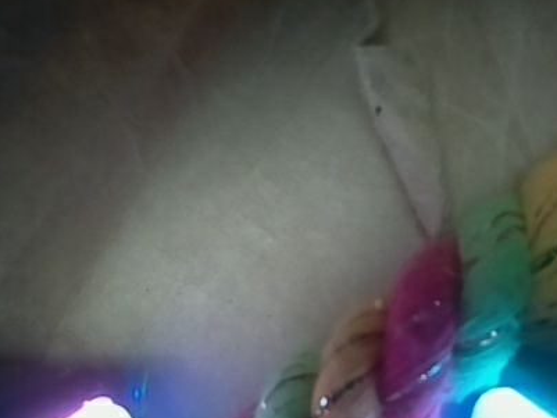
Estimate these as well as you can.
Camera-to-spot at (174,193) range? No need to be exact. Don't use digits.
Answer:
Seven centimetres.
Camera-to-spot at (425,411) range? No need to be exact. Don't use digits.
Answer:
Five centimetres.
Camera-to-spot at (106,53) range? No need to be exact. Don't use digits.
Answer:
Seven centimetres.
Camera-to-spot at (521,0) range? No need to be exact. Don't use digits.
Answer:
Seven centimetres.
